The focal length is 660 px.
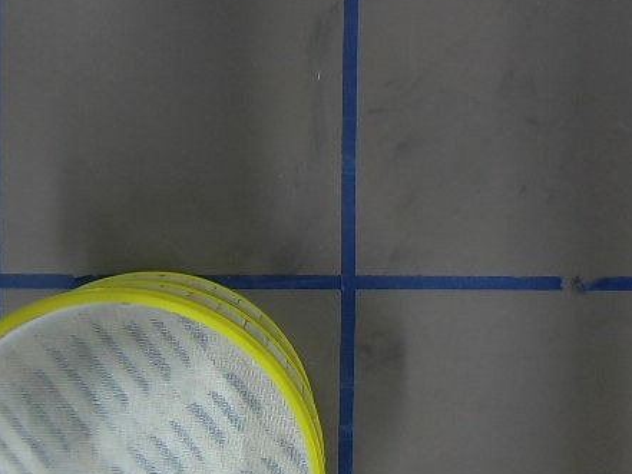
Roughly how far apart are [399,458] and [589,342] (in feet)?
0.533

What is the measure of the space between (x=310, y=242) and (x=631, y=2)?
0.945ft

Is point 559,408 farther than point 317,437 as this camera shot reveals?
Yes

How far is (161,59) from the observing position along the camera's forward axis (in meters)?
0.460

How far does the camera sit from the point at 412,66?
46.8 cm

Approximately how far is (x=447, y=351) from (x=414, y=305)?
0.135ft

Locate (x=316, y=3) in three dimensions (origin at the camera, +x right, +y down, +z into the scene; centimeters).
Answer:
(0.0, -16.2, 46.4)

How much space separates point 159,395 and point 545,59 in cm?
34.6

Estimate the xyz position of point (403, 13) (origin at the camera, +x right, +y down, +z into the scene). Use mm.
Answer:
(61, -157, 466)

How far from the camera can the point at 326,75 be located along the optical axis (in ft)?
1.527

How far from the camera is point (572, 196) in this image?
475mm

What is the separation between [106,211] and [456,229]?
245mm

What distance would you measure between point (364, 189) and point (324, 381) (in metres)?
0.140

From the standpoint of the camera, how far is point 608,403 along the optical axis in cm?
47.9

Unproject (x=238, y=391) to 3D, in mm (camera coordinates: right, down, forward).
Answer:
(-45, 90, 383)

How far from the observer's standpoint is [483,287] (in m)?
0.473

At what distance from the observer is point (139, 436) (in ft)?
1.256

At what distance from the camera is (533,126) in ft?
1.550

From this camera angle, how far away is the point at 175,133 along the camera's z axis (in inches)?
18.18

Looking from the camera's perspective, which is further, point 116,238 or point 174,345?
point 116,238
